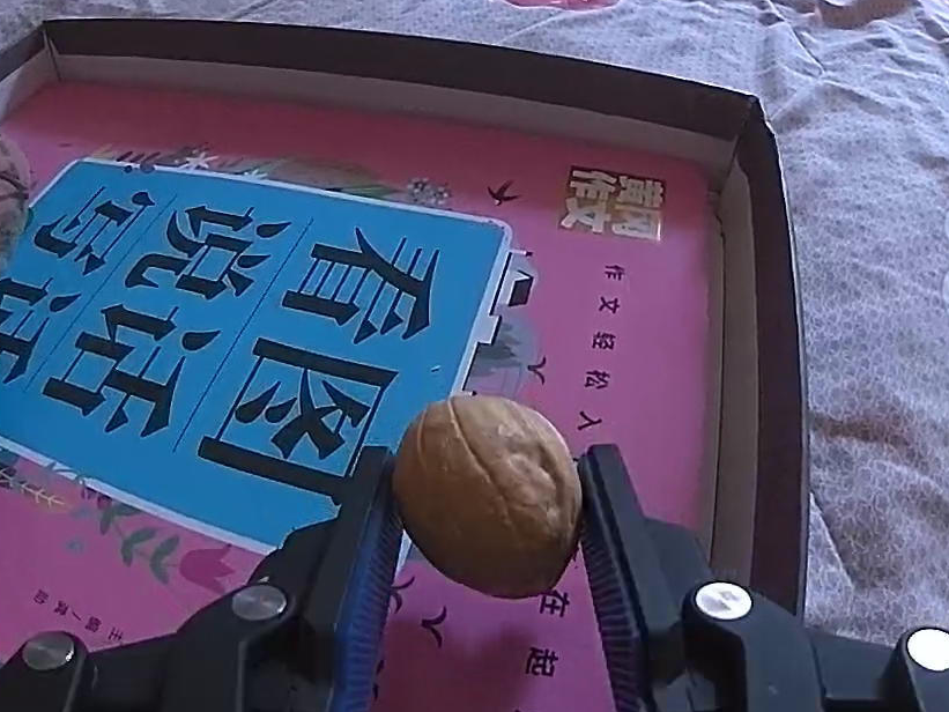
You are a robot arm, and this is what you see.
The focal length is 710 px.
Input: Suppose a cable pulls the pink book and the walnut toward the lens at the same speed. Does the pink book arrive first?
Output: no
Input: Would the shallow dark-walled tray located at column 768, row 217 mostly fit inside a crop of the image's left half?
Output: no
Input: Which sits closer to the frame's left border: the pink book or the walnut?
Output: the pink book
Input: If a scanner bar swept this photo starting at its right side, which would it pass over later, the walnut or the pink book?
Output: the pink book
Input: If a point cloud filter discards everything beyond a cutoff distance, which of the pink book or the walnut could survive while the other is cut?
Output: the walnut
Input: Reading the image from its top edge downward, does the walnut come before the pink book?
Output: no
